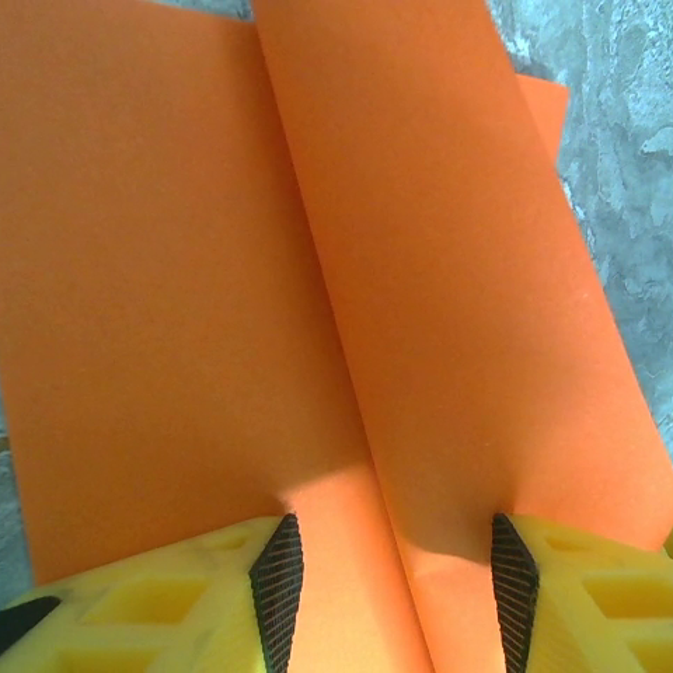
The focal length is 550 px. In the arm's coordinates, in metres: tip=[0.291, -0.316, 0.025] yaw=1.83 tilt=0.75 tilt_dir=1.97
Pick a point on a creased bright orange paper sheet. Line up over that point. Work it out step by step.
Creased bright orange paper sheet: pixel (502, 403)
Where the gripper would land: (394, 544)
Offset right in the image ≈ 0.012 m
Offset up in the image ≈ 0.027 m
Image right, in the arm's axes = (cos(yaw), sin(yaw)) = (cos(1.83), sin(1.83)) = (-0.256, 0.967)
Image up, in the arm's axes = (-sin(yaw), cos(yaw)) = (-0.967, -0.256)
Move = offset right × image right + offset up × image up = 0.012 × (-0.256, 0.967) + 0.027 × (-0.967, -0.256) = (-0.029, 0.005) m
New position = tip + move = (0.291, -0.316) + (-0.029, 0.005) = (0.262, -0.311) m
Distance to move = √((-0.029)² + 0.005²) = 0.029 m
Already lined up (within 0.02 m)? 0.029 ≥ 0.02, so no
